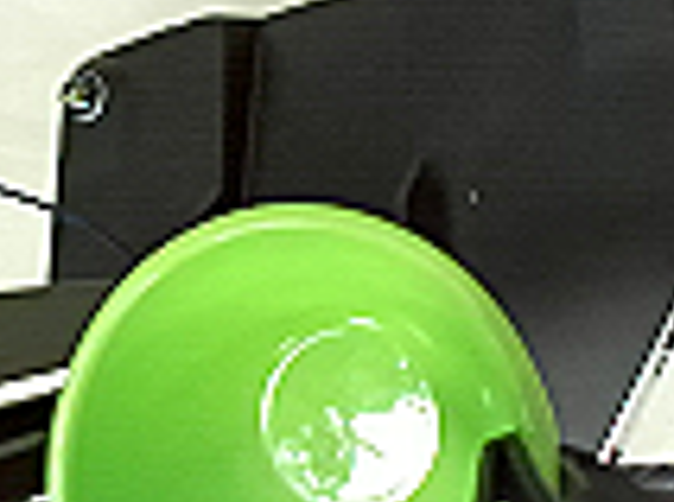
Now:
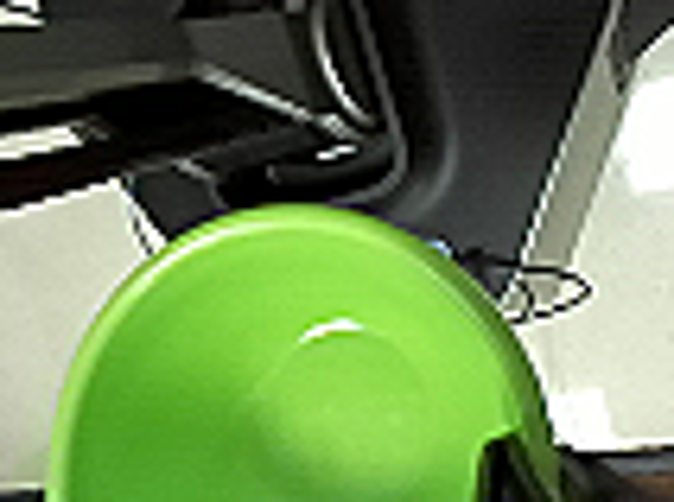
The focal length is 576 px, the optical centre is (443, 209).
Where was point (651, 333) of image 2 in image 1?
out of view
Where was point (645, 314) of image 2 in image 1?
out of view
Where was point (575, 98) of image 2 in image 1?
[623, 400]
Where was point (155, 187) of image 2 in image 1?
hidden
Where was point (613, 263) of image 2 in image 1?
out of view
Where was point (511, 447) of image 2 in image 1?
on the gripper
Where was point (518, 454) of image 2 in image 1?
on the gripper
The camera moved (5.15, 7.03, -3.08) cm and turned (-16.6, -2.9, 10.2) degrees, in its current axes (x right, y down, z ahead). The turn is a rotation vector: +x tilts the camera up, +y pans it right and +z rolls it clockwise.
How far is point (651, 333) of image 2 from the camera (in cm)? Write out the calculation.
In image 1: out of view, so can't triangulate
Depth ≈ 77.8 cm
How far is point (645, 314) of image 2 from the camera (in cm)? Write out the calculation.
In image 1: out of view, so can't triangulate
Depth ≈ 77.5 cm
